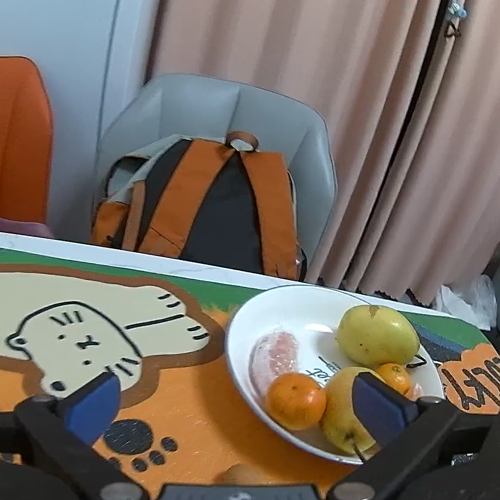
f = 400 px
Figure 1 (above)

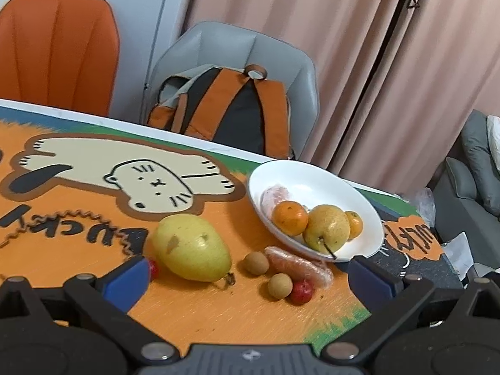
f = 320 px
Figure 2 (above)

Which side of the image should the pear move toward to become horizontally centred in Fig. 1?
left
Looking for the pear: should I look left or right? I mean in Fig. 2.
right
